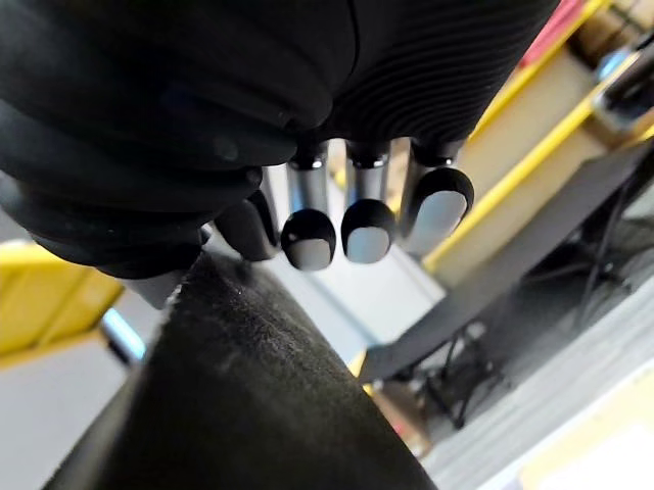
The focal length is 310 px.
The camera sees point [364, 164] at a depth of 110 millimetres.
The camera sees point [554, 387] at a depth of 1092 millimetres.
The camera sees point [179, 232] at a depth of 76 millimetres.
The camera sees point [436, 209] at a depth of 104 millimetres.
The camera sees point [154, 293] at a depth of 96 millimetres.
